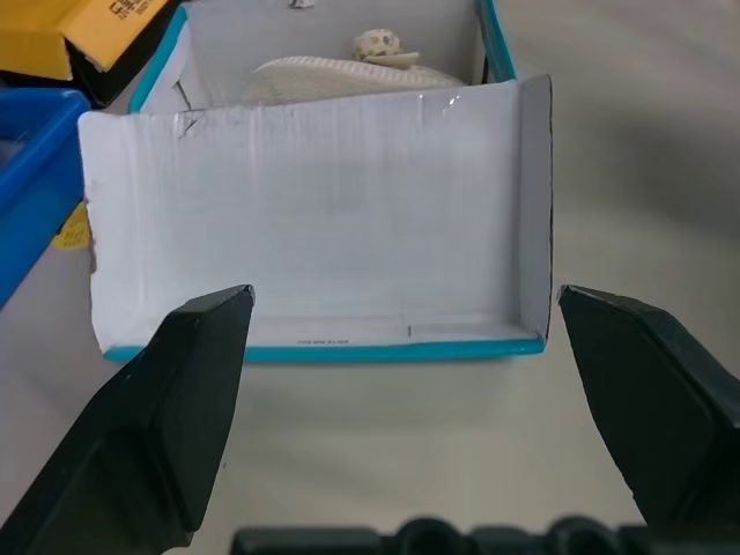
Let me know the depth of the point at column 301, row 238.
Around 26.0 centimeters.
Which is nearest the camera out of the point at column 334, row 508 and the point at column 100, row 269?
The point at column 334, row 508.
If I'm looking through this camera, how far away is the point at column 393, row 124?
Around 24.4 centimeters.
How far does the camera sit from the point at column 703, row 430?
Around 6.0 centimeters.
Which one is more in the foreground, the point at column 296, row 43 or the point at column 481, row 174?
The point at column 481, row 174.
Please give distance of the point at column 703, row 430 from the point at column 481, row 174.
Around 19.8 centimeters.
